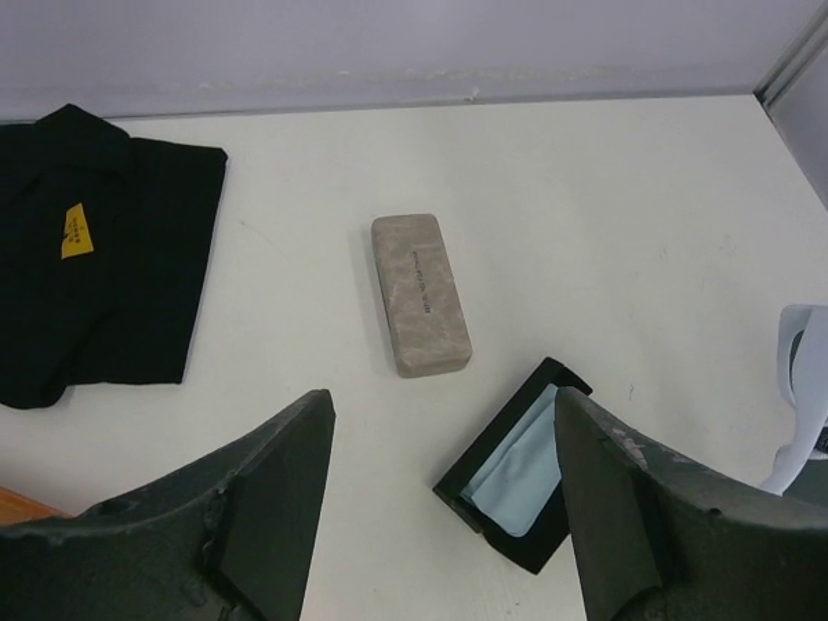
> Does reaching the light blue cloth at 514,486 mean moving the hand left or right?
right
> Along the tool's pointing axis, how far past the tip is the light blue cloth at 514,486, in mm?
about 108 mm
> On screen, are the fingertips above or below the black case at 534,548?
above
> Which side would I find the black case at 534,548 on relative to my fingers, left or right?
right
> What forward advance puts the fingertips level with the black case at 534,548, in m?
about 0.056 m
